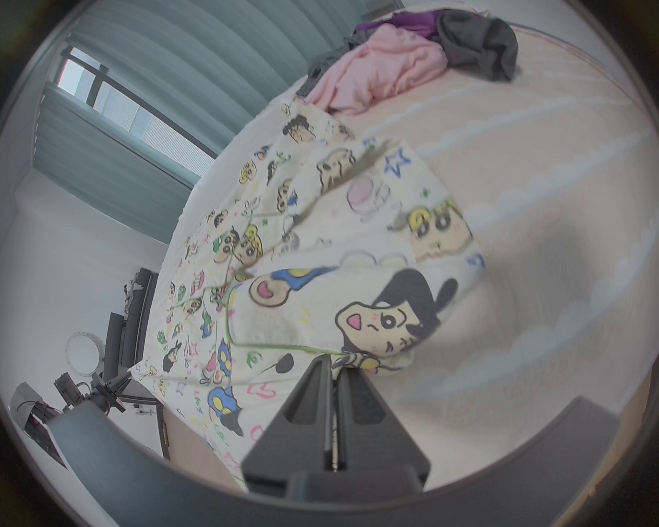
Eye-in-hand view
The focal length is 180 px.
Q1. Is the point at (309, 113) further back in the scene than the point at (342, 153)?
A1. Yes

Q2. Tell me the distance from the viewpoint to the point at (344, 180).
A2. 15 cm

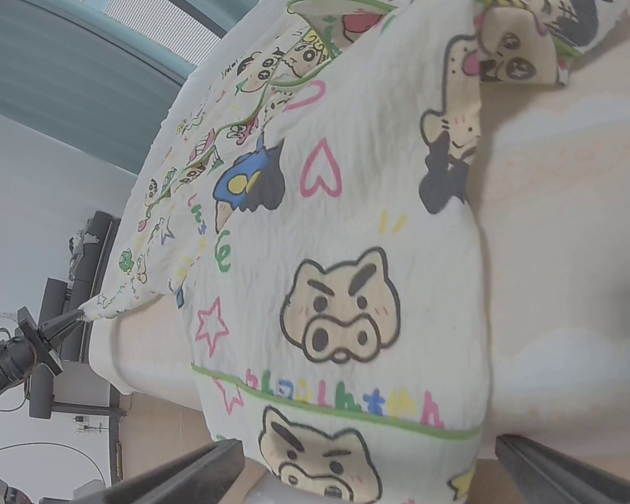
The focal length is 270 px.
Q3. Is the point at (283, 351) further back in the scene than the point at (540, 303)?
A3. Yes

Q4. Tell me the distance from the viewpoint to the point at (579, 248).
A4. 5 cm

